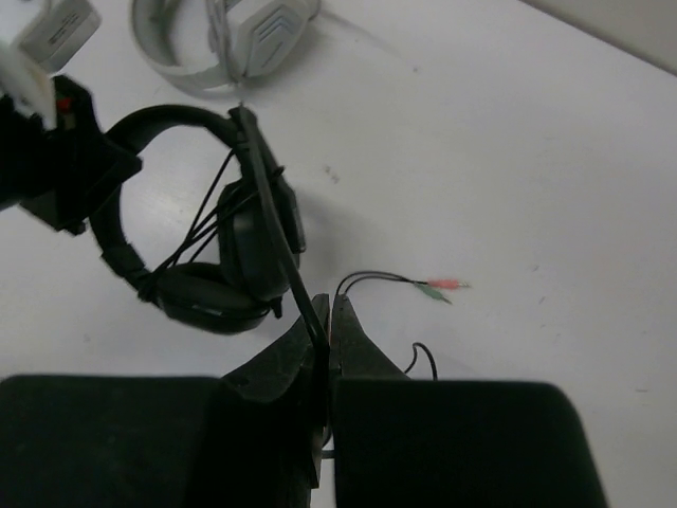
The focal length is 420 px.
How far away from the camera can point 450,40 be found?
51.1cm

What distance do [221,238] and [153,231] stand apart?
22.8cm

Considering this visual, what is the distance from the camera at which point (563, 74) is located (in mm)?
505

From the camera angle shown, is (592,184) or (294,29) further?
(592,184)

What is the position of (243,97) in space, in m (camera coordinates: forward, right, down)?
(0.503, -0.127, -0.186)

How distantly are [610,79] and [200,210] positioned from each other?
0.521 m

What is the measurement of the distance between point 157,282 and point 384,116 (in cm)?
32.3

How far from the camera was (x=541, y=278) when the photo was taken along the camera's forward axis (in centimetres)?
47.7

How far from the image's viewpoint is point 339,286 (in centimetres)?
47.5

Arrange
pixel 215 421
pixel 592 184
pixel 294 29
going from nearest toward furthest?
1. pixel 215 421
2. pixel 294 29
3. pixel 592 184

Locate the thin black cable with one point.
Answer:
[277,228]

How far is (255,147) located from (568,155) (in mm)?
390

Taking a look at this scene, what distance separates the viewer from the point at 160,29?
0.489m

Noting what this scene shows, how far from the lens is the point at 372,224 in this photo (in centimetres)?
48.5

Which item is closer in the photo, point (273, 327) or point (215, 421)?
point (215, 421)

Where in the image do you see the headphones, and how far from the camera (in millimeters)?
[227,265], 302 millimeters

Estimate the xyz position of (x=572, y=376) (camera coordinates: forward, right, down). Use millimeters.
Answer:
(465, 254, 142)

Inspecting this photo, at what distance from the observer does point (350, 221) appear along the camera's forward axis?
48.6 cm

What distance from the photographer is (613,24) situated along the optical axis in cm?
48.9
